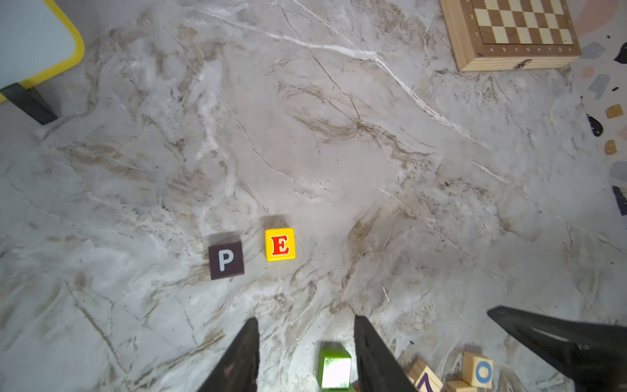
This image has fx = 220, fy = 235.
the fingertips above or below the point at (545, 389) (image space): Above
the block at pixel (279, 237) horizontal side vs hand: Left
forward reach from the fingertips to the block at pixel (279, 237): 118 mm
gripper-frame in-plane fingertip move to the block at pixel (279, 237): Left 30 mm and down 39 mm
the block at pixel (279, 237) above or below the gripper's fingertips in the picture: Above
